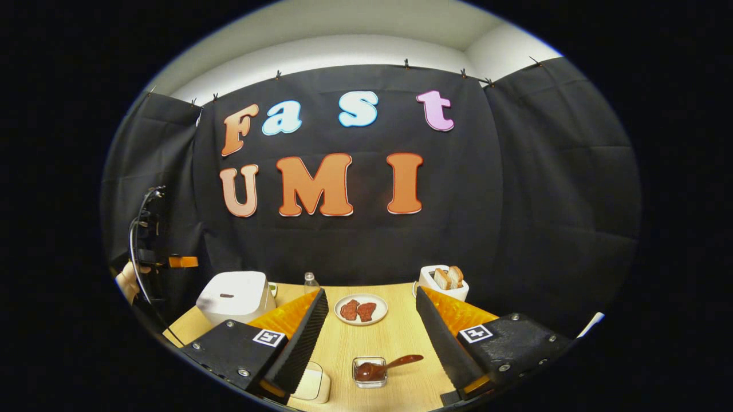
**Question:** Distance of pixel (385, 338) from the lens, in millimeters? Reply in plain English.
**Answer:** The depth of pixel (385, 338) is 422 mm.

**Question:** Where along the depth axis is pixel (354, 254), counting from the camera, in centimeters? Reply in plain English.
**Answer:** Pixel (354, 254) sits 85.7 cm from the camera.

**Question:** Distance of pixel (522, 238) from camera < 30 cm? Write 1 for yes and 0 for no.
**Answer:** 0

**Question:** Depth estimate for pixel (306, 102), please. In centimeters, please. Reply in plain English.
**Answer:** The estimated depth of pixel (306, 102) from the camera is 74.0 cm.

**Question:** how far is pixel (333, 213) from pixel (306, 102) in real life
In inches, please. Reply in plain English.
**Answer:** The Euclidean distance from pixel (306, 102) to pixel (333, 213) measures 26.2 in.

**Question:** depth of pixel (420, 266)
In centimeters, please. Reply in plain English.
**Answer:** The distance between the lens and pixel (420, 266) is 87.8 cm.

